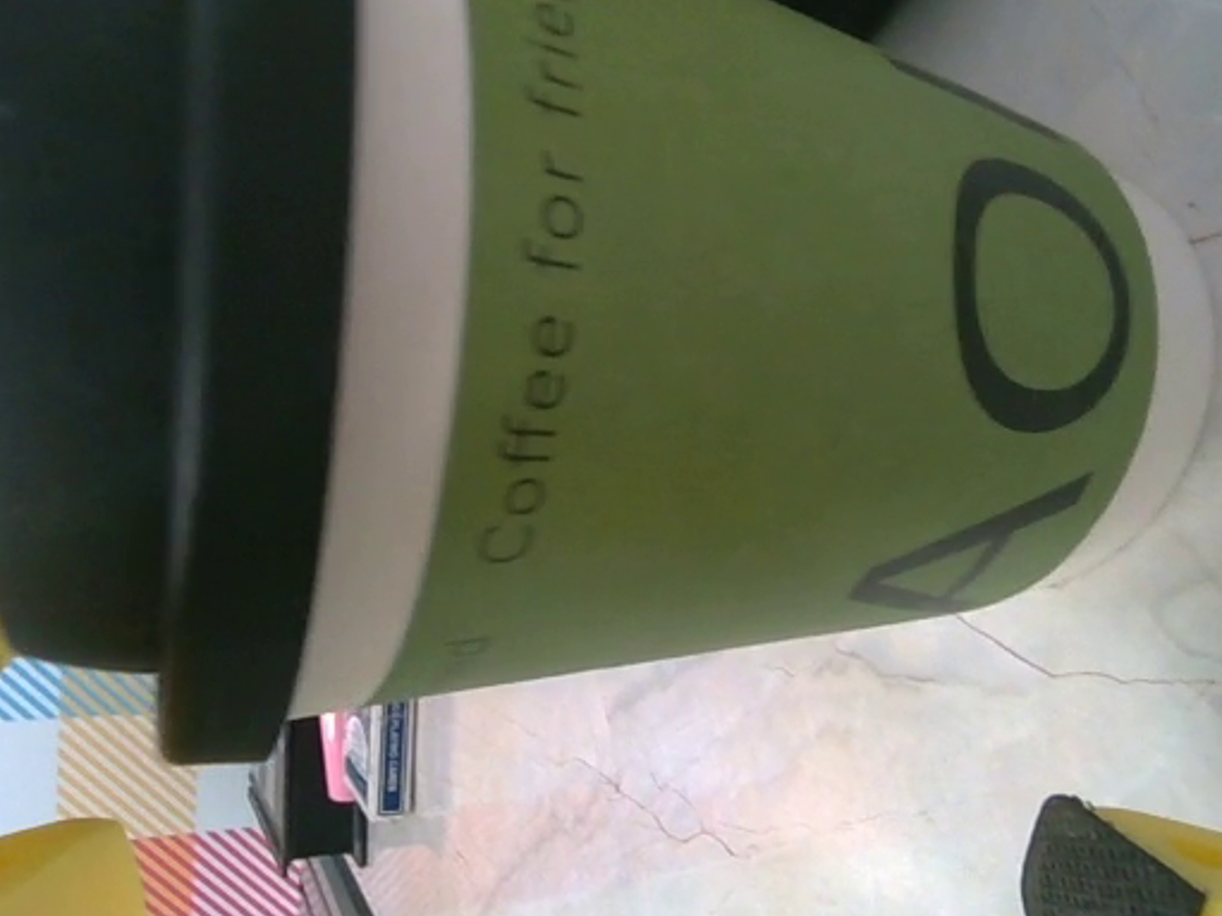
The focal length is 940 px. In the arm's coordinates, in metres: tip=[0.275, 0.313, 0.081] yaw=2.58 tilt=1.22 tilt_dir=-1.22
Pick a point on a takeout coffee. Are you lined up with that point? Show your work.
Takeout coffee: at (778, 336)
Spot straight below the gripper: (1083, 804)
Error right in the image ≈ 0.030 m (measured parallel to the ground, though from here the point appears left of the landing spot)
Error up in the image ≈ 0.045 m
Image right, in the arm's axes = (cos(yaw), sin(yaw)) = (cos(2.58), sin(2.58)) = (-0.846, 0.533)
Image up, in the arm's axes = (-sin(yaw), cos(yaw)) = (-0.533, -0.846)
Move = error right · image right + error up · image up = 0.030 · (-0.846, 0.533) + 0.045 · (-0.533, -0.846) = (-0.049, -0.022) m
Goal = tip + move = (0.275, 0.313) + (-0.049, -0.022) = (0.226, 0.291) m
Length of the move = √((-0.049)² + (-0.022)²) = 0.054 m
Lined up (within 0.02 m)? 0.054 ≥ 0.02, so no
